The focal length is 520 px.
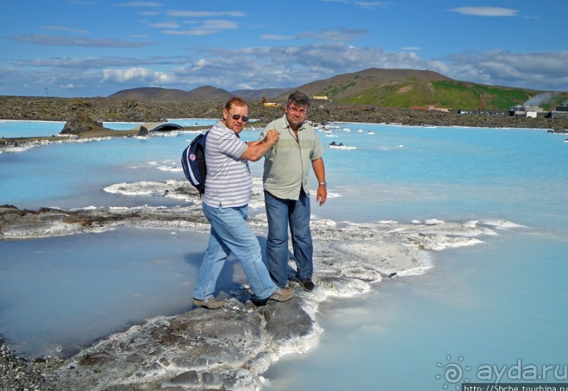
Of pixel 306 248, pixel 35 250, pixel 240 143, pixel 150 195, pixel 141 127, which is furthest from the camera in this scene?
pixel 141 127

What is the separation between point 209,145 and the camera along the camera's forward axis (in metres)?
3.49

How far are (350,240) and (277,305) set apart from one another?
2279 mm

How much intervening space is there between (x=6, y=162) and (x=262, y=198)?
27.9 ft

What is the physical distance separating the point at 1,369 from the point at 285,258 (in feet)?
6.89

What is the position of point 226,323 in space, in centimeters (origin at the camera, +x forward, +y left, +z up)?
(365, 41, -91)

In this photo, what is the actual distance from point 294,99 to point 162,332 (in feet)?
6.42

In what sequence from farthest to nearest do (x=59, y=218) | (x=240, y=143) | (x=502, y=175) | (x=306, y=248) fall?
(x=502, y=175), (x=59, y=218), (x=306, y=248), (x=240, y=143)

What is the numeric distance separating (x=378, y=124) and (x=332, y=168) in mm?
33621

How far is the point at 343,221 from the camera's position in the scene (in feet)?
23.8

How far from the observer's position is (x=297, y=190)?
4082 mm

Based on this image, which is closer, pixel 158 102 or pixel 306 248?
pixel 306 248

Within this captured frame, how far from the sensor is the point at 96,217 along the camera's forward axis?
695cm

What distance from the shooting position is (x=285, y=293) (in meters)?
4.00

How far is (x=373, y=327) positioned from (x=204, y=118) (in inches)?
1618

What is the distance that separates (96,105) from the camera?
166ft

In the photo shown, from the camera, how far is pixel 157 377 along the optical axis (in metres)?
3.04

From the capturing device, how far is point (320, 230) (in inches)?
260

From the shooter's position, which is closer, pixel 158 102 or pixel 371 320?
pixel 371 320

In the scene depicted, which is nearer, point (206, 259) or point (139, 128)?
point (206, 259)

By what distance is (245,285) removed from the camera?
4.61m

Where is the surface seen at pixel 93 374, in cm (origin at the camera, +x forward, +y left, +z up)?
(305, 113, -106)

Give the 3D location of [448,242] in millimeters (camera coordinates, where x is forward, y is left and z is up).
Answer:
(6089, -1949, -554)
